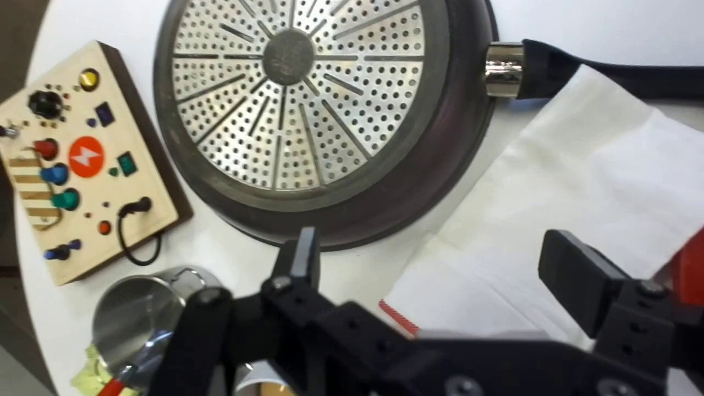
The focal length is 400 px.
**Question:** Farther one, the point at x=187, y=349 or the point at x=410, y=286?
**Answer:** The point at x=410, y=286

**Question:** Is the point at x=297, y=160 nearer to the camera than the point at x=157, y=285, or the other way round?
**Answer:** The point at x=297, y=160

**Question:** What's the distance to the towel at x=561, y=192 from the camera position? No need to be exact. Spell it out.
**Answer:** Thirty-three centimetres

